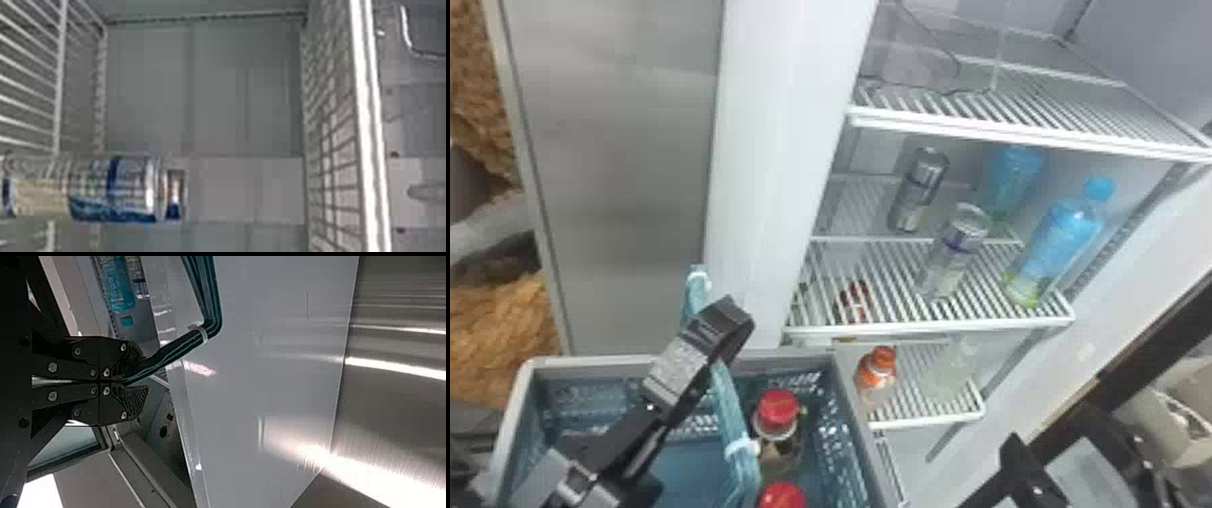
Could you check which is nearer to the camera, the spot at pixel column 275, row 62 or the spot at pixel column 142, row 163? the spot at pixel column 142, row 163
Is it more than 300 millimeters from the camera to the spot at pixel column 76, row 3? Return a boolean. true
For this image, determine the depth of the spot at pixel column 101, row 113. (Unit: millimeters) 680 millimeters
Tell me how far it is between the spot at pixel column 101, row 113 and the spot at pixel column 305, row 133. (Unit: millimeters) 273 millimeters
The spot at pixel column 76, row 3 to the spot at pixel column 142, row 163, how far, in millimeters? 290 millimeters
what is distance between the spot at pixel column 286, row 95 and the spot at pixel column 230, row 237
(Unit: millimeters) 202 millimeters
